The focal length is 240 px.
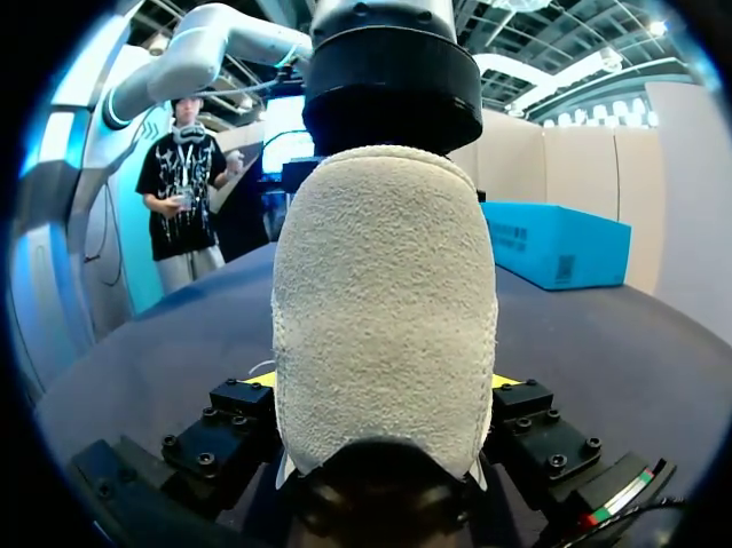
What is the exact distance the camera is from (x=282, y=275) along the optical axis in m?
0.07

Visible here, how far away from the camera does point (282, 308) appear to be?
0.212 ft

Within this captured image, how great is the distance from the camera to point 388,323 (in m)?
0.06

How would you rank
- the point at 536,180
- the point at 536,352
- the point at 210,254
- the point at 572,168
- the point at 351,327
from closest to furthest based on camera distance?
the point at 351,327 → the point at 536,352 → the point at 210,254 → the point at 572,168 → the point at 536,180

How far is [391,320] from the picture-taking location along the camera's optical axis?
0.06 m

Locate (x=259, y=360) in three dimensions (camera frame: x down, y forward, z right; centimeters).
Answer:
(7.2, 17.9, -9.0)

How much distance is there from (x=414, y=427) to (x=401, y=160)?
0.07 metres

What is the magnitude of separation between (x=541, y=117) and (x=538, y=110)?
17.6 cm

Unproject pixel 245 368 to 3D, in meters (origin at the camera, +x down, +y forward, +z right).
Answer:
(0.075, 0.167, -0.098)

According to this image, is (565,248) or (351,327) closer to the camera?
(351,327)

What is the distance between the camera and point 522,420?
55 millimetres

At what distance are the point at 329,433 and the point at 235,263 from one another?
57.4 centimetres

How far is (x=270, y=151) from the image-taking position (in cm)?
158.1

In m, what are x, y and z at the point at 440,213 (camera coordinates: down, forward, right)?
(-0.016, 0.060, 0.019)

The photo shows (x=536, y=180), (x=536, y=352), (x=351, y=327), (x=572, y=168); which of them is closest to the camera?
(x=351, y=327)

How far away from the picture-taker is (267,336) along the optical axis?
0.715ft

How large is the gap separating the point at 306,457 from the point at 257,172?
6.868 feet

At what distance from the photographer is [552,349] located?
0.17 metres

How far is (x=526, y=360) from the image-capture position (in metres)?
0.16

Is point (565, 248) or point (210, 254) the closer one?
point (565, 248)

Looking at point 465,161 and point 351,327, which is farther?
point 465,161

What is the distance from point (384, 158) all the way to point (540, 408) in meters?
0.10
